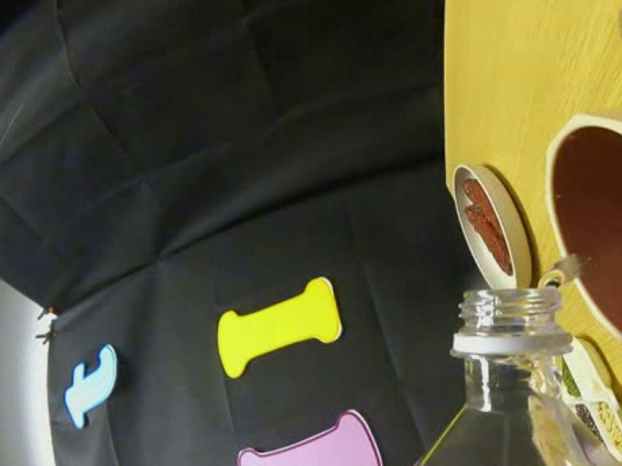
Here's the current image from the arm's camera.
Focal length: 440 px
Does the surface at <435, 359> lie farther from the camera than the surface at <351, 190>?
No.
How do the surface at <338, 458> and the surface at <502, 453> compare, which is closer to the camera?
The surface at <502, 453>.
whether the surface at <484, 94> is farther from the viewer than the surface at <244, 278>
No.
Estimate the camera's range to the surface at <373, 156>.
109.2 cm.
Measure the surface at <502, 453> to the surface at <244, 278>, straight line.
102.1 cm.
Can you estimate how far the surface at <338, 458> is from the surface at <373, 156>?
77.7 cm.
